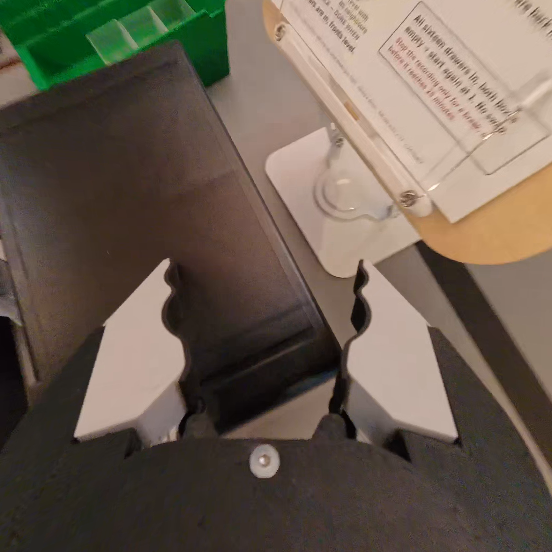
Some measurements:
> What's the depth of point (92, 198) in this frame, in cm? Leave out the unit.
15.9
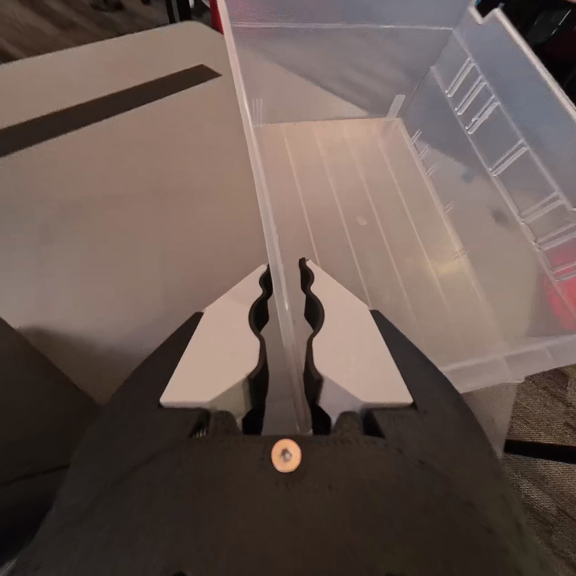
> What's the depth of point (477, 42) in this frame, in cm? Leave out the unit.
19.1
